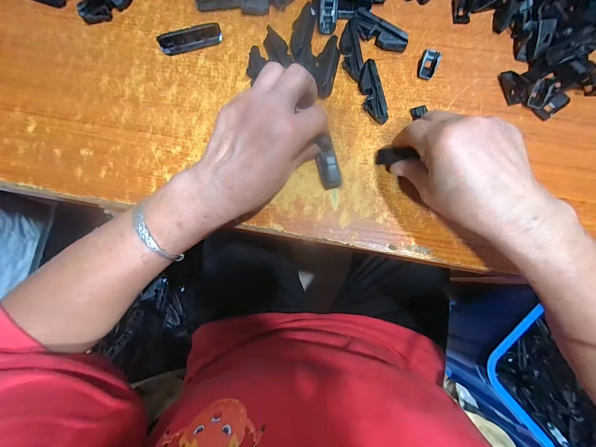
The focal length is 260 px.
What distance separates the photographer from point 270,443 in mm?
187

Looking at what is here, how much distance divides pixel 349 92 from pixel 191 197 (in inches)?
8.81

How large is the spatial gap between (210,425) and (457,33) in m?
0.490

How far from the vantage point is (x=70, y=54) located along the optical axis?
326 millimetres

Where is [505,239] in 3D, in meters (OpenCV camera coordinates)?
(0.149, 0.011, 0.189)

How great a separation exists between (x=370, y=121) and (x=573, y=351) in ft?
0.901

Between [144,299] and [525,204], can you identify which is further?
[144,299]

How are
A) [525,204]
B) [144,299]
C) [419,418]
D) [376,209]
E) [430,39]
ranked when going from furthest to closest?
[144,299] → [430,39] → [376,209] → [419,418] → [525,204]

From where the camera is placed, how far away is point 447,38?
0.328 meters

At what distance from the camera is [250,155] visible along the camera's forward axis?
20.8 centimetres

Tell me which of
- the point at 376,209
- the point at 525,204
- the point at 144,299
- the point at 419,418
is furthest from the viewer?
the point at 144,299

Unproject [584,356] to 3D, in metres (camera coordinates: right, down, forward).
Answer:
(0.220, 0.102, 0.202)

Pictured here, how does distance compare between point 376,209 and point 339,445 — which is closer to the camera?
point 339,445

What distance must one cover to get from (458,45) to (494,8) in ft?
0.242

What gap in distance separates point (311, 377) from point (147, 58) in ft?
1.333

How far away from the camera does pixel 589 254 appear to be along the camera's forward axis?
0.585 ft

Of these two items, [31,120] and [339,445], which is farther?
[31,120]

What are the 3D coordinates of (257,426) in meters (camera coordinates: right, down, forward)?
(-0.031, 0.152, 0.196)

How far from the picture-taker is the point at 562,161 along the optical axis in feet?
0.951

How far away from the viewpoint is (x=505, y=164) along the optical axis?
189mm

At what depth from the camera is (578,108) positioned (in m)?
0.302

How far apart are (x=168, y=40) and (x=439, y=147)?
33.2 centimetres

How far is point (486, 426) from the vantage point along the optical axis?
27.29 inches
